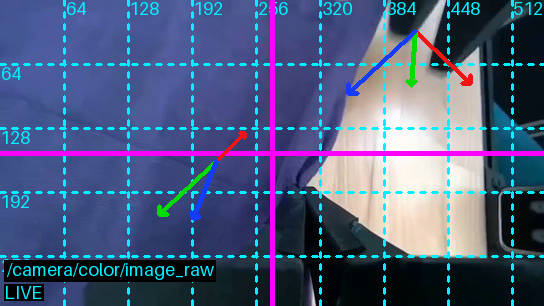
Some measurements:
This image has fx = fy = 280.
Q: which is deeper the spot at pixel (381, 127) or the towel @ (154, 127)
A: the spot at pixel (381, 127)
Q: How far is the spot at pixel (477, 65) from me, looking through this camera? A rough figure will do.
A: 219 mm
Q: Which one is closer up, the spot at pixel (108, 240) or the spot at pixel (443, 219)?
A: the spot at pixel (108, 240)
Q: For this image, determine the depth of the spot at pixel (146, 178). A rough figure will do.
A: 104 mm
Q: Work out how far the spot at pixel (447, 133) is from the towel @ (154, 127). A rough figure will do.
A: 186 mm
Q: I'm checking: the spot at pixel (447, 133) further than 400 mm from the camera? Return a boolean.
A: false
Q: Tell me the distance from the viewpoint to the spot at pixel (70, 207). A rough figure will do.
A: 92 mm
